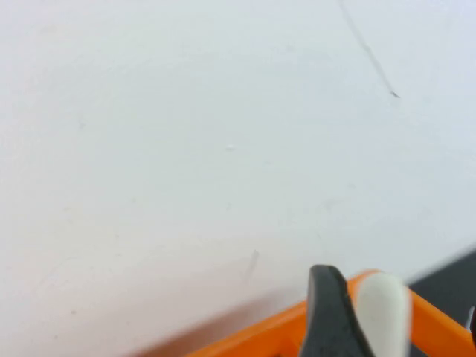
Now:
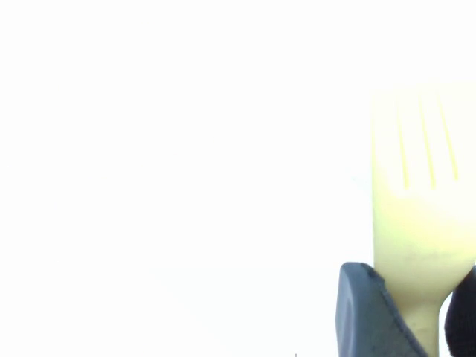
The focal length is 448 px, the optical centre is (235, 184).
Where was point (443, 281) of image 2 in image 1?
moved
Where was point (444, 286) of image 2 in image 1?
moved
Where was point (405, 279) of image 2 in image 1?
moved
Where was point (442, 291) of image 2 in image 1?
moved
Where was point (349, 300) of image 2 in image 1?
on the gripper
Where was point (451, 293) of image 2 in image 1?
moved
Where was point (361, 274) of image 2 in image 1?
on the gripper
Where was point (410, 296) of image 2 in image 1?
moved
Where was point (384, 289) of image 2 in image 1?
on the gripper
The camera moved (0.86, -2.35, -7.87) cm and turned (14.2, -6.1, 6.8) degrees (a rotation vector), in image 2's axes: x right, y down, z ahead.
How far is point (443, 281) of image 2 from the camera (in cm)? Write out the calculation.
Match in image 1: it moved, so can't triangulate
Depth by eye ≈ 10.5 cm
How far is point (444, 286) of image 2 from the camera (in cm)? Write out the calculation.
Match in image 1: it moved, so can't triangulate
Depth by eye ≈ 10.6 cm
